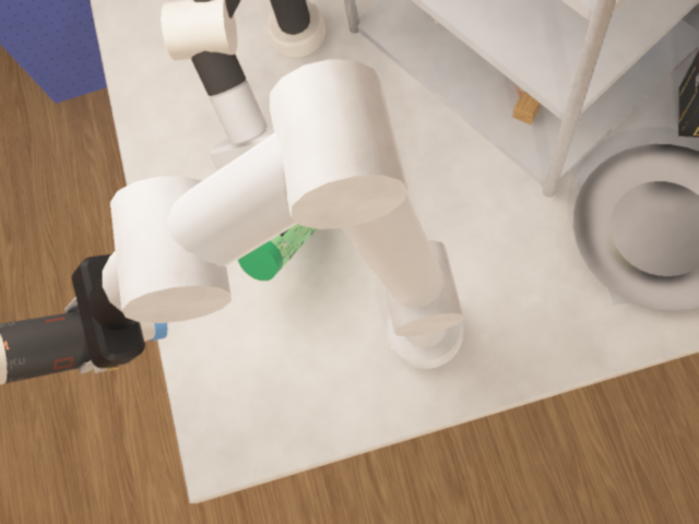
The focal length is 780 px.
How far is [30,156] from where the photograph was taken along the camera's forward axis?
2.252m

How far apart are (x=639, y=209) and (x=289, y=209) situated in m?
0.674

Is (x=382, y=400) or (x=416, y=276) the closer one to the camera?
(x=416, y=276)

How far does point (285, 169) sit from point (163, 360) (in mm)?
619

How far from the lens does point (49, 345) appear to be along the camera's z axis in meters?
0.703

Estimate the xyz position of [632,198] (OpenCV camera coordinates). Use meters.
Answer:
(0.370, -0.083, 1.014)

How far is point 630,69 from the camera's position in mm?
1061

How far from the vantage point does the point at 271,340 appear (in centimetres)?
101.5

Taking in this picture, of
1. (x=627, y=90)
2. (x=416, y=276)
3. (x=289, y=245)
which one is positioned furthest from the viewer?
(x=627, y=90)

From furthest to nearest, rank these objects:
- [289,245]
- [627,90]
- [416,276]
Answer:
1. [627,90]
2. [289,245]
3. [416,276]

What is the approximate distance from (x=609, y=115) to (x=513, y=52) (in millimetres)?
231

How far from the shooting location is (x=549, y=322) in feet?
3.212

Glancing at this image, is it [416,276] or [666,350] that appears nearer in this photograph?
[416,276]

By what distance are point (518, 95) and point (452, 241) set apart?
8.96 inches

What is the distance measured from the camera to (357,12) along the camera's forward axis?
3.662 ft

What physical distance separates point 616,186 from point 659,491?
40.71 inches

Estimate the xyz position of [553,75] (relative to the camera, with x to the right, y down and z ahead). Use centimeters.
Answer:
(22.8, -20.9, 87.0)

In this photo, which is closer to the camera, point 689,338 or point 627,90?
point 689,338

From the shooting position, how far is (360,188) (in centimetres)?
46.0

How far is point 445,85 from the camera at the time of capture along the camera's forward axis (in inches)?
42.83

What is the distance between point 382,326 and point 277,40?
1.465 ft

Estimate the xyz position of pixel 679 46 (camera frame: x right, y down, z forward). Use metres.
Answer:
(0.453, -0.296, 1.064)

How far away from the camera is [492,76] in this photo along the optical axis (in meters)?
1.083
